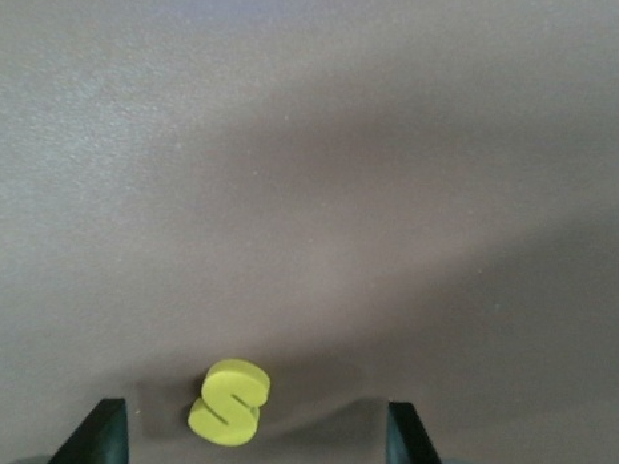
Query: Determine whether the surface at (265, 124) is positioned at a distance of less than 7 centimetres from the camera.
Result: No.
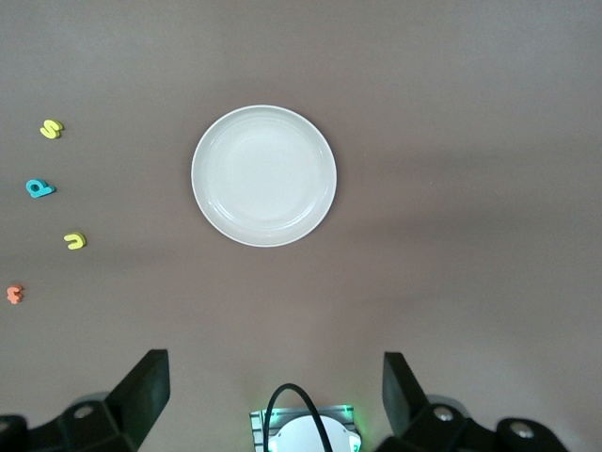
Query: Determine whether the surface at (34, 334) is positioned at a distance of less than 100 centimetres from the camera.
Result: Yes.
